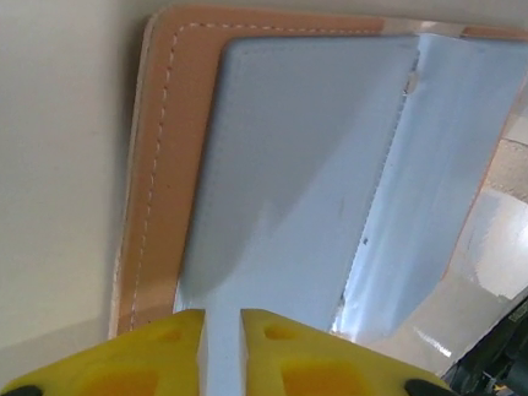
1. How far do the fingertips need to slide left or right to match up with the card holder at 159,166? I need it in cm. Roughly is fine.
Best guess: 1 cm left.
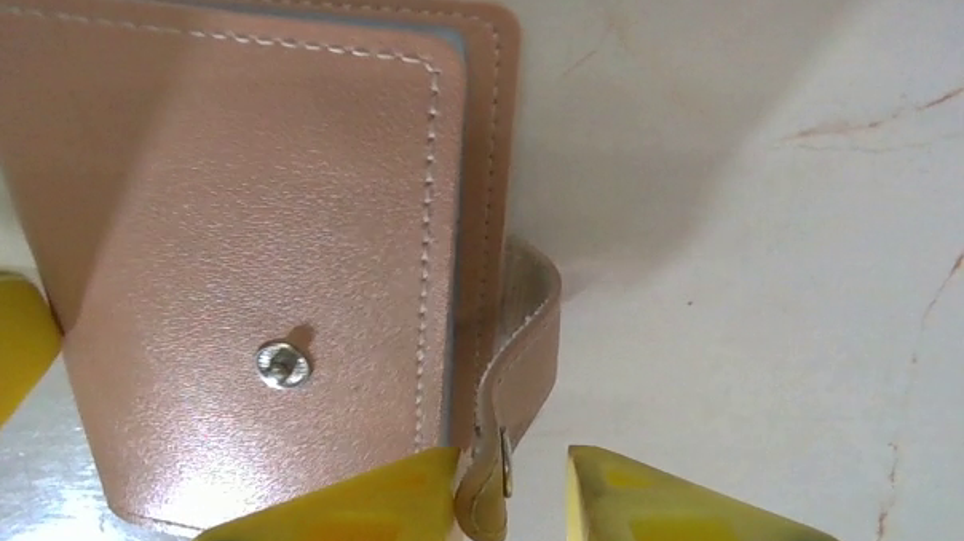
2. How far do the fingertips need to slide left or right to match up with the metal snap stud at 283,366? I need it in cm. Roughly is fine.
Best guess: 4 cm left.
